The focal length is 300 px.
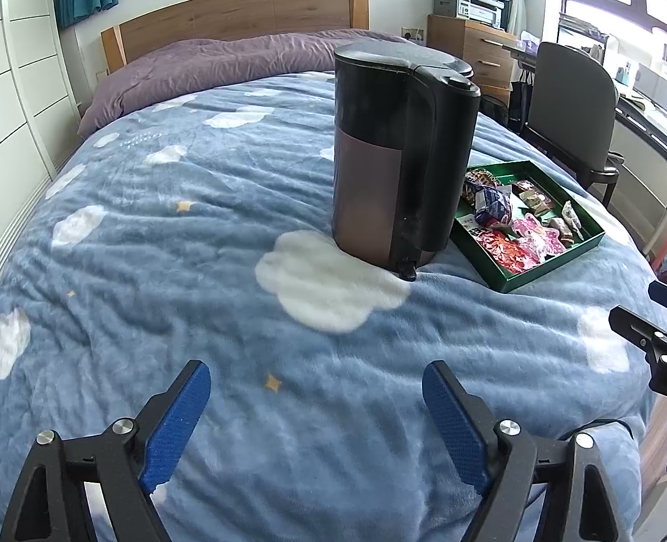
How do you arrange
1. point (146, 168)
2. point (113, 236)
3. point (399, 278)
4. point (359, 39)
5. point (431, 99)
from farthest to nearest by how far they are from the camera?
point (359, 39)
point (146, 168)
point (113, 236)
point (399, 278)
point (431, 99)

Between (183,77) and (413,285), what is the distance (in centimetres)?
118.9

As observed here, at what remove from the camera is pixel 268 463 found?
0.208 meters

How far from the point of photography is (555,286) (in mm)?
321

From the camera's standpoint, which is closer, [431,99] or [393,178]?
[431,99]

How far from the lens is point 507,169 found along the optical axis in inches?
19.07

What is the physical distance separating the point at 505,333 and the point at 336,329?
0.595 feet

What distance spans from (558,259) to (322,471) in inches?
15.06

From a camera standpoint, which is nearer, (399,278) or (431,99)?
(431,99)

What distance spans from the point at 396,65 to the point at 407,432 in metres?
0.289

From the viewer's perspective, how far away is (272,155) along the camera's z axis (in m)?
0.518

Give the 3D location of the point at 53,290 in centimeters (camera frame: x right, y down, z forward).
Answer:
(-42.7, 2.4, 31.4)

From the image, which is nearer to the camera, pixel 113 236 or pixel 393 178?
pixel 393 178

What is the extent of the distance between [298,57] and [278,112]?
1.795 feet

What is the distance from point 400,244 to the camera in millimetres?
317

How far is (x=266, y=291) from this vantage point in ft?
1.046

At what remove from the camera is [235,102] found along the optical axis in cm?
77.9

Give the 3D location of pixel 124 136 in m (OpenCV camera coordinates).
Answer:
(-0.647, -0.436, 0.714)

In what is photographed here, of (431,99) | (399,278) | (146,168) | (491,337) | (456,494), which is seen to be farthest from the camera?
(146,168)

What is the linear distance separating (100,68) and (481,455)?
2.149m

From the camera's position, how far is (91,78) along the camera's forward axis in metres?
1.096

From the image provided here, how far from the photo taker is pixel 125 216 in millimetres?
412

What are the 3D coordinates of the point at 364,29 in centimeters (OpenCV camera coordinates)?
(21.7, -145.6, 138.3)
